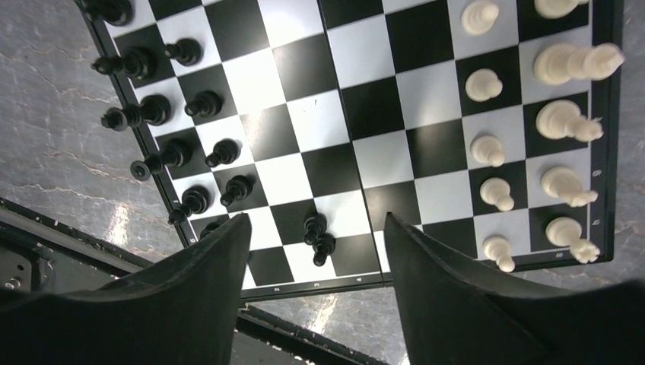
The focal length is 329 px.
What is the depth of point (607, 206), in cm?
18.9
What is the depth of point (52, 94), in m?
0.237
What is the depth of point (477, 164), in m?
0.192
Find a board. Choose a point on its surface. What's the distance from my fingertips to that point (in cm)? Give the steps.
Where the fingertips would meet: pixel (316, 221), depth ≈ 14.9 cm
Board: pixel (358, 114), depth ≈ 19.2 cm
Ahead = object depth - fingertip depth = 19.2 - 14.9 = 4.3 cm
Right of the fingertips ≈ 2.4 cm
Down from the fingertips ≈ -5.8 cm
Straight-line distance = √(ahead² + right² + down²) = √(4.3² + 2.4² + (-5.8)²) = 7.6 cm
